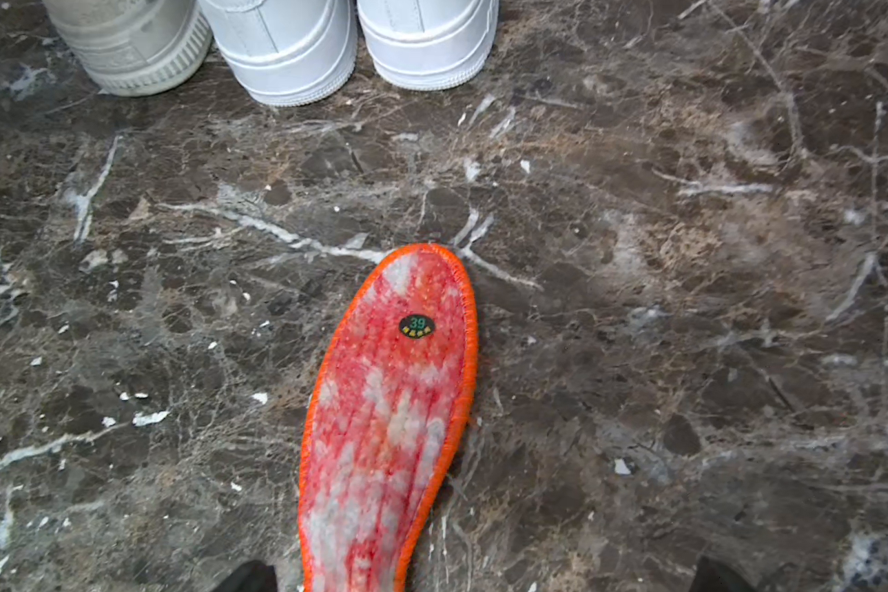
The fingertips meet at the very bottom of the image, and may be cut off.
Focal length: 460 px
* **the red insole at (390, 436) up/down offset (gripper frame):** down: 1.9 inches
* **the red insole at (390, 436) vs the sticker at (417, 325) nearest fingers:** red insole
